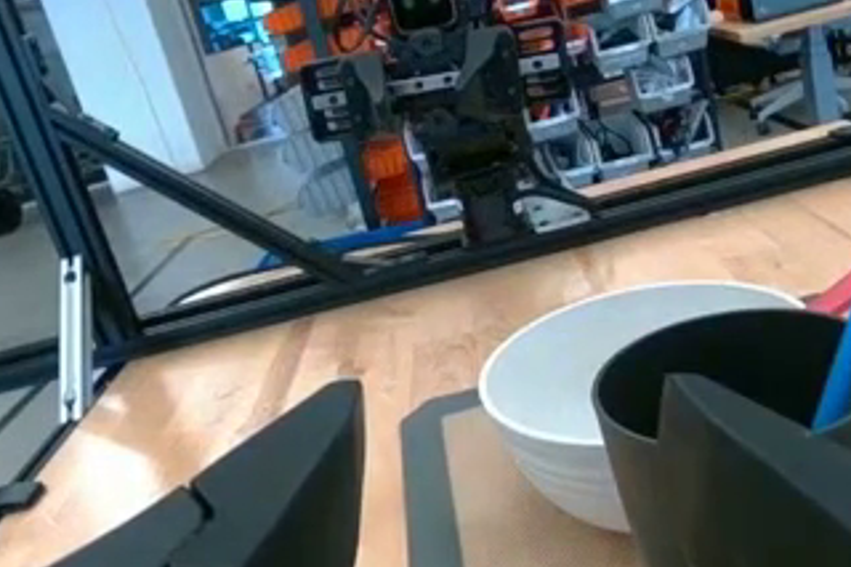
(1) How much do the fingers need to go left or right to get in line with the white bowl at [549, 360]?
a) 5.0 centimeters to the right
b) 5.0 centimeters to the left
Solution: a) 5.0 centimeters to the right
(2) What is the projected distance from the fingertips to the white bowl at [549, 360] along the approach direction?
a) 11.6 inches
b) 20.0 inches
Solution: a) 11.6 inches
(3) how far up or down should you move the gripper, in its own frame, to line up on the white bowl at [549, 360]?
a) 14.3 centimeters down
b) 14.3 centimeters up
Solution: a) 14.3 centimeters down
